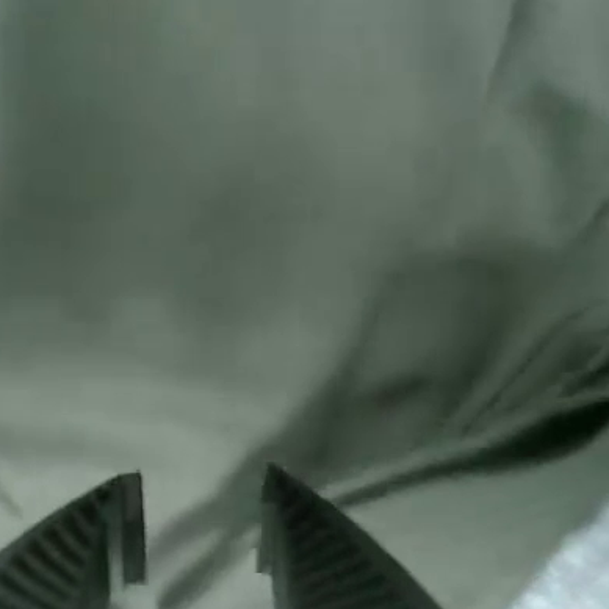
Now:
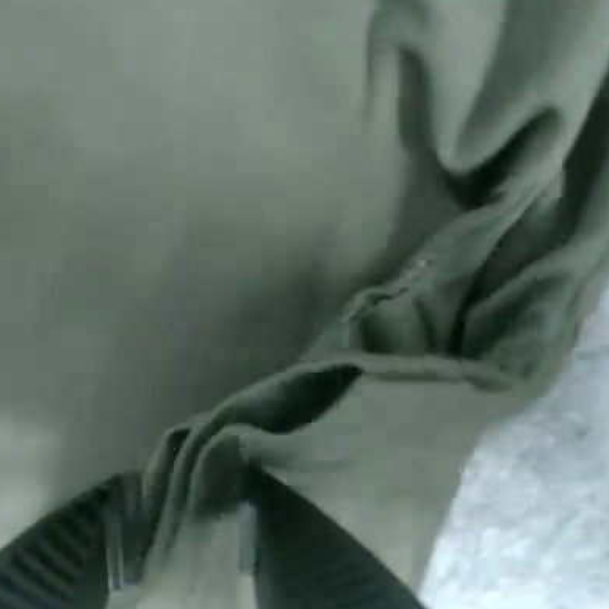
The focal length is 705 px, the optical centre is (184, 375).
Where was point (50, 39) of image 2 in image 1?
out of view
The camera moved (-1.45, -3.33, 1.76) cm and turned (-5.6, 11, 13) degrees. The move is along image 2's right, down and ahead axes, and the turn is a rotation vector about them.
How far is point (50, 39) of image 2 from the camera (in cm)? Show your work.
Same point in image 1: out of view, so can't triangulate
Depth ~ 10.8 cm
